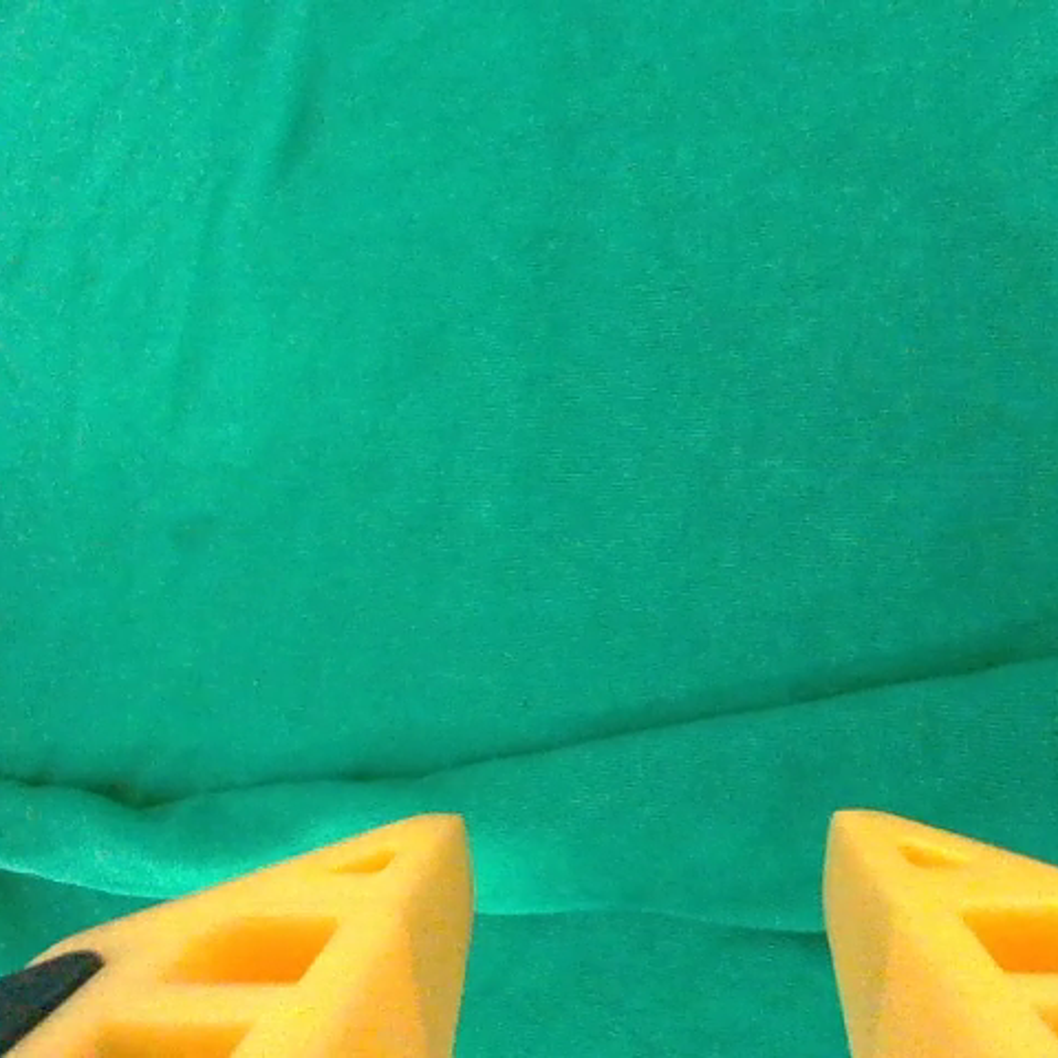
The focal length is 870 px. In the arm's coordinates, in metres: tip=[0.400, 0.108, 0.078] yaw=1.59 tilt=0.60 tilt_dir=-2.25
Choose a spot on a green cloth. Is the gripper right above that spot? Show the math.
Green cloth: at (653, 435)
Spot straight below the gripper: (806, 714)
Error right in the picture ≈ -0.029 m
Error up in the picture ≈ 0.048 m
Picture right, in the arm's axes = (cos(yaw), sin(yaw)) = (cos(1.59), sin(1.59)) = (-0.019, 1.000)
Picture up, in the arm's axes = (-sin(yaw), cos(yaw)) = (-1.000, -0.019)
Move = error right × picture right + error up × picture up = -0.029 × (-0.019, 1.000) + 0.048 × (-1.000, -0.019) = (-0.047, -0.030) m
New position = tip + move = (0.400, 0.108) + (-0.047, -0.030) = (0.353, 0.078) m
Distance to move = √((-0.047)² + (-0.030)²) = 0.056 m
Lined up (within 0.02 m)? 0.056 ≥ 0.02, so no
